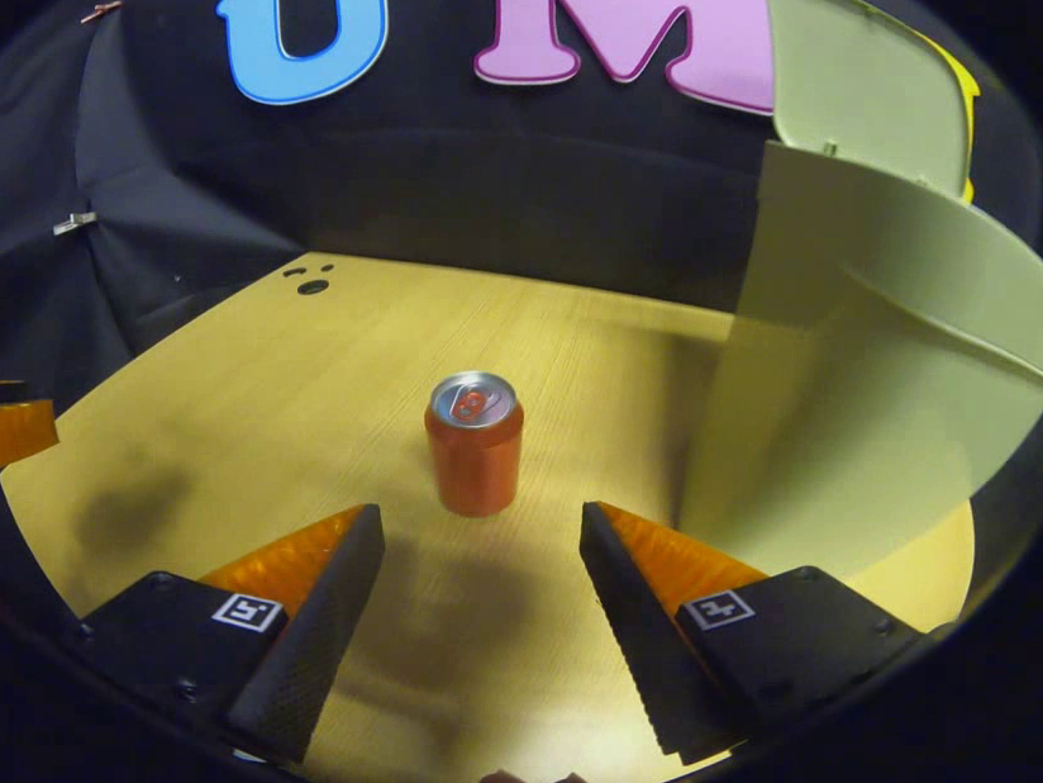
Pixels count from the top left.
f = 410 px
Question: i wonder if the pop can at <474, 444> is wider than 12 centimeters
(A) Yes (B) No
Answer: (B)

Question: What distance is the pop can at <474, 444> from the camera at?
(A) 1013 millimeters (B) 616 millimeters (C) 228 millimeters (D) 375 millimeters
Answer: (C)

